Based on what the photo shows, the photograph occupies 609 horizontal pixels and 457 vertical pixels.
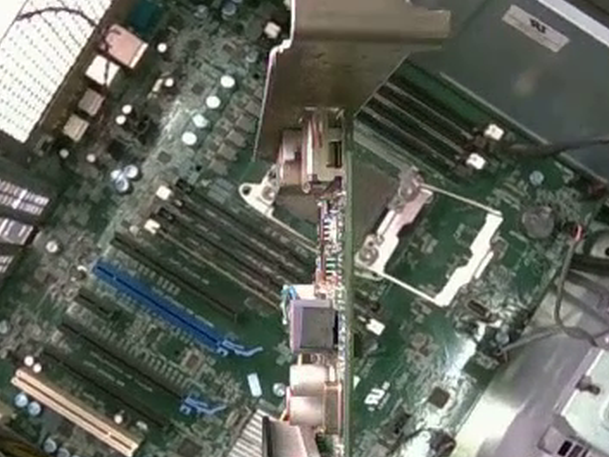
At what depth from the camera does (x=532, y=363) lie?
1.418 ft

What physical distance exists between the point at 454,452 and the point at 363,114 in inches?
8.71

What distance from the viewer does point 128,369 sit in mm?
403

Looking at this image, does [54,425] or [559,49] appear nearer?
[559,49]

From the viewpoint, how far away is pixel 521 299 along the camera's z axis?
425mm

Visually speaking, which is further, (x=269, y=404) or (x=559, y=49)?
(x=269, y=404)

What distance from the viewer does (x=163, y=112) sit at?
419 mm

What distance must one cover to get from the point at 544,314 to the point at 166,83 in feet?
0.889

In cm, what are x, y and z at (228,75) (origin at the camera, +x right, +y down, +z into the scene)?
(-4.7, -9.3, 42.3)

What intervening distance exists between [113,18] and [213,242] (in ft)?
0.461

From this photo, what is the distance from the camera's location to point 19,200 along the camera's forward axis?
359 millimetres

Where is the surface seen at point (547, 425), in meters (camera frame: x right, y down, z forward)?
(0.156, 0.126, 0.435)

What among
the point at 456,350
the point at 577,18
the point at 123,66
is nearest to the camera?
the point at 577,18

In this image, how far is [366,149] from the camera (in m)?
0.424

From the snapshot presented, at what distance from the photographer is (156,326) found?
40.8 centimetres

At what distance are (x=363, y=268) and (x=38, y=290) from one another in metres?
0.199

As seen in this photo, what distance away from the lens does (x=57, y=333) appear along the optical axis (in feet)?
1.327

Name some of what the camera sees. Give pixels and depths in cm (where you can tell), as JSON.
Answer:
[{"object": "gpu", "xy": [335, 218]}, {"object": "motherboard", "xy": [178, 269], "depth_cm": 41.0}]
